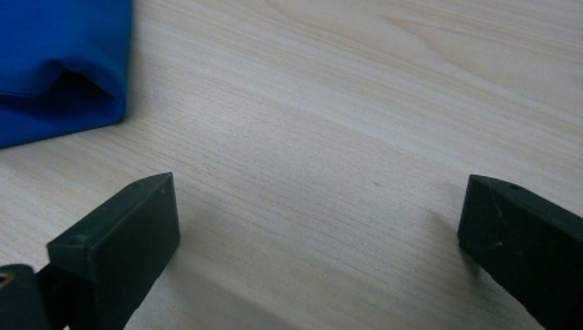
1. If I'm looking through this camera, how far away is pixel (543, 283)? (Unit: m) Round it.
0.06
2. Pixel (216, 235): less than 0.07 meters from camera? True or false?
false
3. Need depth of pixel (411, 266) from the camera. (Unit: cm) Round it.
9
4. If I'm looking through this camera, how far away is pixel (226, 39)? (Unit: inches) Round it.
6
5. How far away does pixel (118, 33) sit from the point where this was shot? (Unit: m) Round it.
0.13
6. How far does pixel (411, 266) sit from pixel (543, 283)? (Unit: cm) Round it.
4
